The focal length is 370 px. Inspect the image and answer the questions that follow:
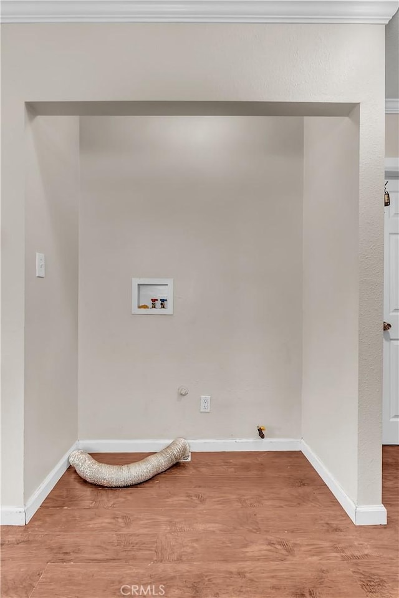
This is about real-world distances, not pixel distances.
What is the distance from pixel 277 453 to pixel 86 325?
1635 millimetres

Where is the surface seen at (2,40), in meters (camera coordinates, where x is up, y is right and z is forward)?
(1.24, -0.95, 1.77)

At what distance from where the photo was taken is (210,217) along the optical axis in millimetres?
2615

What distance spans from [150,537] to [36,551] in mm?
493

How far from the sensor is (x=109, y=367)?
2.62 metres

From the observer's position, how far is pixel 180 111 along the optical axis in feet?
6.27

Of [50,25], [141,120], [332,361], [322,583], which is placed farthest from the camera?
[141,120]

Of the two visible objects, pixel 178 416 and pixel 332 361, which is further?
pixel 178 416

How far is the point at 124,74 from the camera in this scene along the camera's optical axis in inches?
70.0

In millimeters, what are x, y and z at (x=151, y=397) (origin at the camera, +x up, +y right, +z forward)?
(-703, -345, 2629)

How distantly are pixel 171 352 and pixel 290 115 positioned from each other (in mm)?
1664

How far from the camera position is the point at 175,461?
7.86 feet

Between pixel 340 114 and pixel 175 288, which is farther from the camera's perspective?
pixel 175 288

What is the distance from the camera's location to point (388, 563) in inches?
60.9

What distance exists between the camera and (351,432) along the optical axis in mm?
1892

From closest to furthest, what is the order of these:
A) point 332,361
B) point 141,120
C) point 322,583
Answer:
point 322,583 → point 332,361 → point 141,120

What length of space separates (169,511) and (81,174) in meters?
2.19

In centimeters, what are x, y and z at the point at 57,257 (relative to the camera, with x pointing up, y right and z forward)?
(25, -87, 225)

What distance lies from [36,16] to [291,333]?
233 centimetres

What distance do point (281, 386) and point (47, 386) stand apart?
1.57m

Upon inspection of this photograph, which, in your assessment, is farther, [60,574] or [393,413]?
[393,413]

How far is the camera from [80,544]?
165cm

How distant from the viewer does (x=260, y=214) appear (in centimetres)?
263
